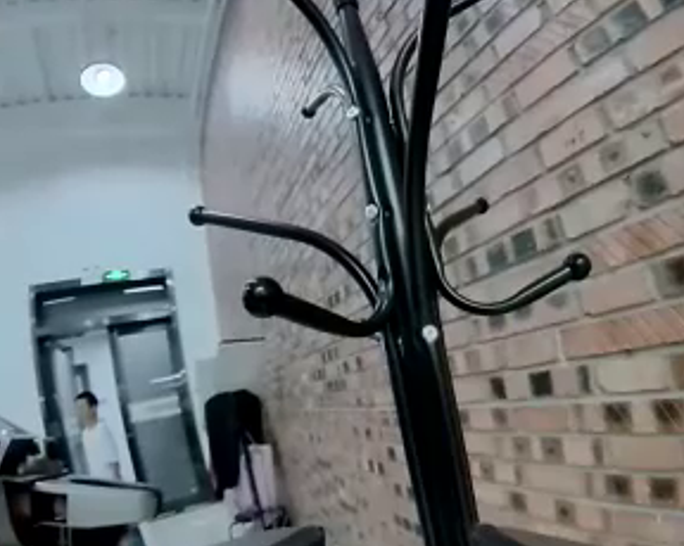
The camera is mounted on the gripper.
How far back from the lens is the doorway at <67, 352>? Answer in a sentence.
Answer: The estimated depth of the doorway at <67, 352> from the camera is 174.8in.
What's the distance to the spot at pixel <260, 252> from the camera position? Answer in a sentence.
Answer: From the lens, the spot at pixel <260, 252> is about 103.8in away.
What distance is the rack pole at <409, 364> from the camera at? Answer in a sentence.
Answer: The rack pole at <409, 364> has a depth from the camera of 10.7in.
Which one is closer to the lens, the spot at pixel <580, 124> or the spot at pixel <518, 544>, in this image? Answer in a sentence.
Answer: For the spot at pixel <580, 124> versus the spot at pixel <518, 544>, closer to the camera is the spot at pixel <518, 544>.
